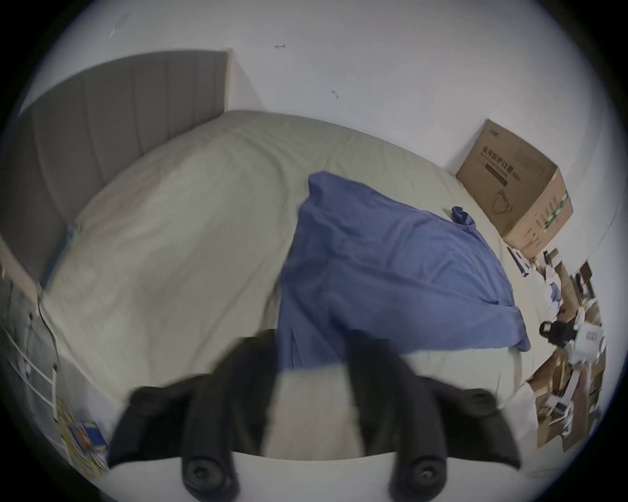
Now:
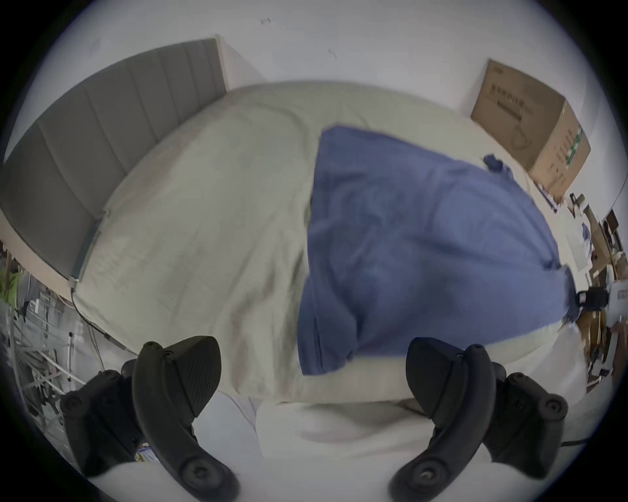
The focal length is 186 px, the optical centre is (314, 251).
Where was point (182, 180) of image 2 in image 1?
[153, 220]
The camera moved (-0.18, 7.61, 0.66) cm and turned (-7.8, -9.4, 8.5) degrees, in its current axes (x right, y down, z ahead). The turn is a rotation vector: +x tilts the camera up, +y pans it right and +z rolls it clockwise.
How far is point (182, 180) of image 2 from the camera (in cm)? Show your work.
Same point in image 1: (153, 220)
Lens distortion: too large to triangulate
Depth: about 25.5 cm
